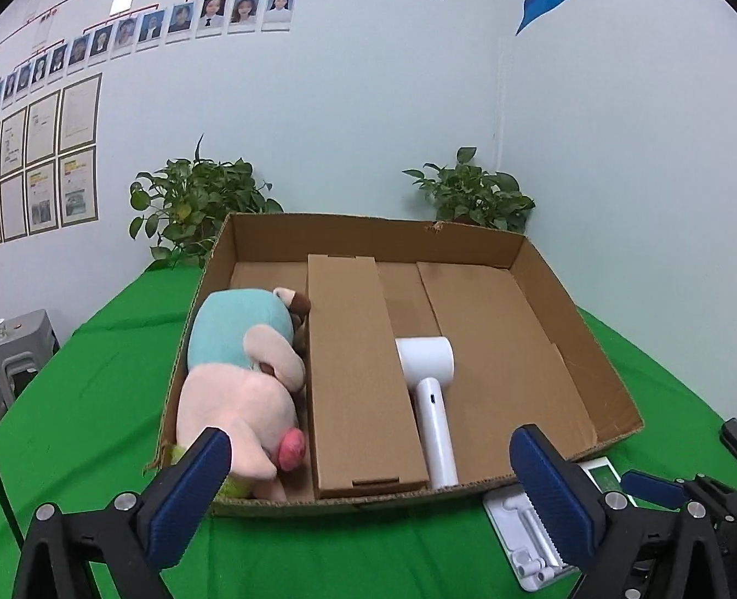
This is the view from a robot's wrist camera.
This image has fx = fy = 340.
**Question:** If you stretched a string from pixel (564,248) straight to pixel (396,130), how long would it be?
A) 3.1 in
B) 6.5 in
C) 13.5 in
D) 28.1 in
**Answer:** D

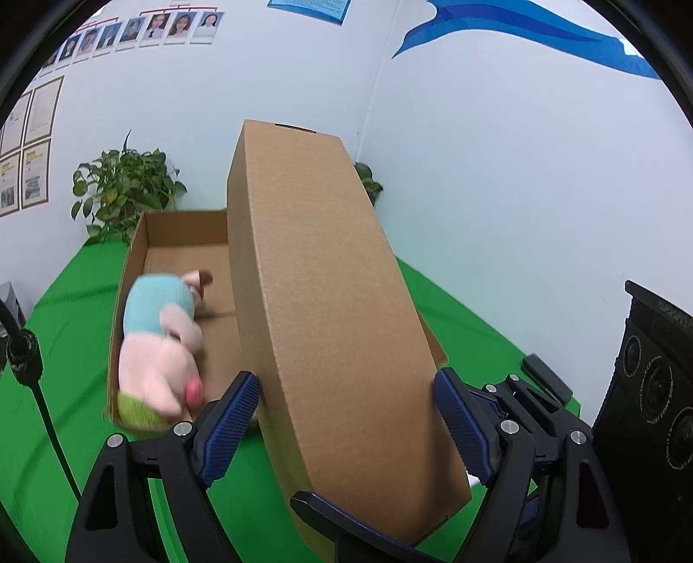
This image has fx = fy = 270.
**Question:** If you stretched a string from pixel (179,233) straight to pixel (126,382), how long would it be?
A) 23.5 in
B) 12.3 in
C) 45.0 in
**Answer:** B

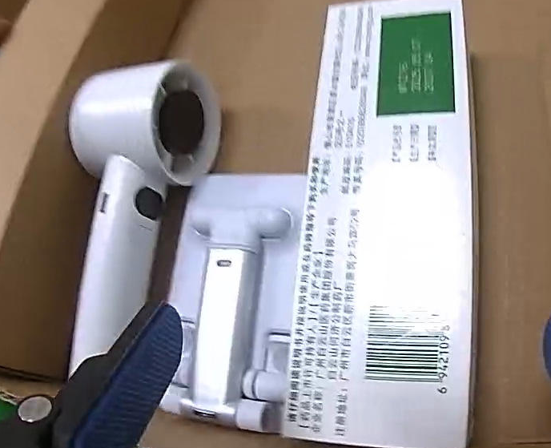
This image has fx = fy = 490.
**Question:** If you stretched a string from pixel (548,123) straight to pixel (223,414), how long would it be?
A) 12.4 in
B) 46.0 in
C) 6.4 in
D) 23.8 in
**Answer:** C

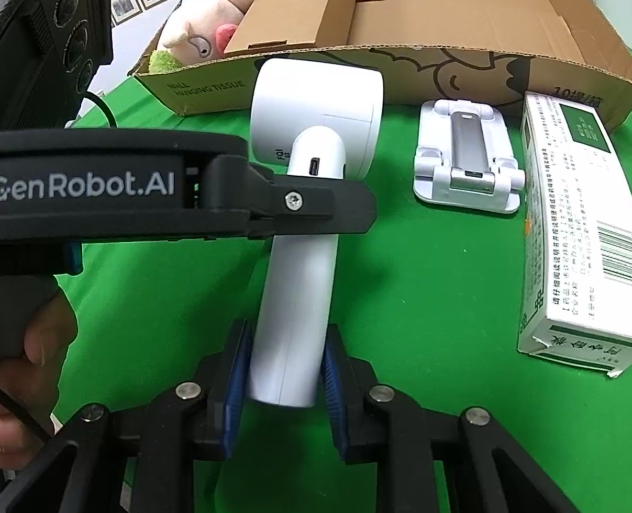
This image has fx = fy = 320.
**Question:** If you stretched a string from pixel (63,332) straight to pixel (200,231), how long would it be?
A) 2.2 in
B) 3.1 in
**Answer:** B

